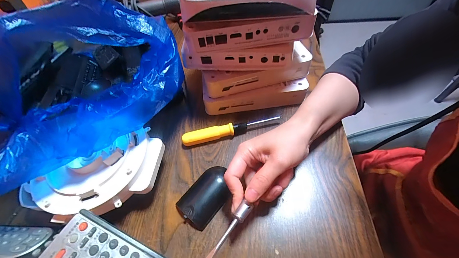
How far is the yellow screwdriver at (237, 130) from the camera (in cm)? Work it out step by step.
Edges: (181, 140), (281, 117)
Real size across the line of sight ≈ 16.3 cm
Size in pixels = √((281 - 181)² + (140 - 117)²) = 103 px
Focal length ≈ 190 px
Depth = focal length · real size / size in pixels = 190 · 16.3 / 103 = 30.1 cm
